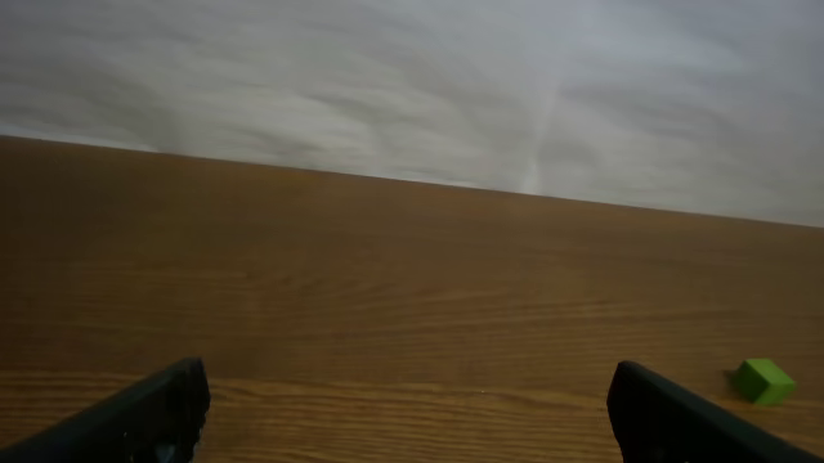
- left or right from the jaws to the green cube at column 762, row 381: right
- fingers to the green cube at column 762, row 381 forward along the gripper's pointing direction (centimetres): 20
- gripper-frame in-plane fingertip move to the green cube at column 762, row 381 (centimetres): 29 right and 19 down
